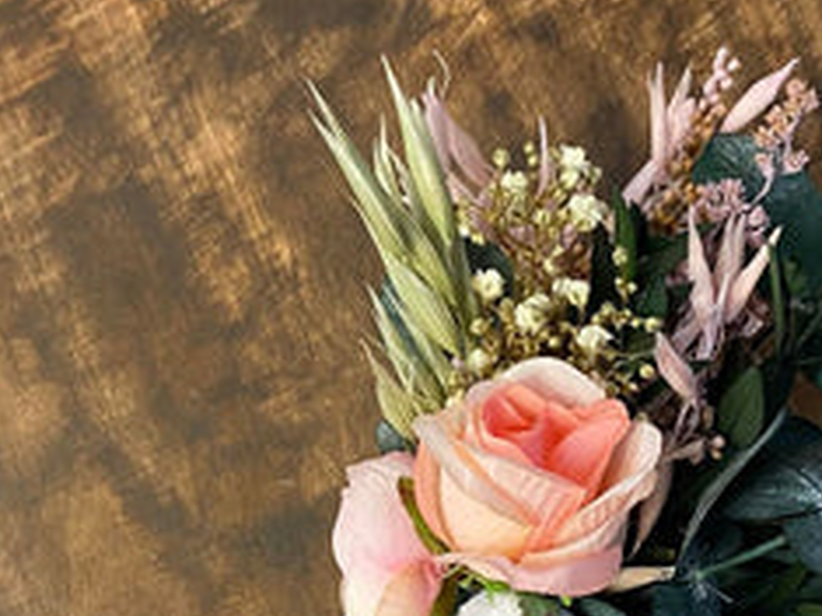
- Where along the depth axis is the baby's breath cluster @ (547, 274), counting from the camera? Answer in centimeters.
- Maybe 36.2 cm.
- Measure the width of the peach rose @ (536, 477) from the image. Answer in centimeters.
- The peach rose @ (536, 477): about 3.9 cm.
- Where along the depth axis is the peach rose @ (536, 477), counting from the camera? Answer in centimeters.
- It's roughly 33.4 cm from the lens.
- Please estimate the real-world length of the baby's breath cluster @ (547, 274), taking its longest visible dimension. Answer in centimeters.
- Best guess, 4.6 cm.
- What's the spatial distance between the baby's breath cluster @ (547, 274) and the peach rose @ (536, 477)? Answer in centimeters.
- About 4.5 cm apart.
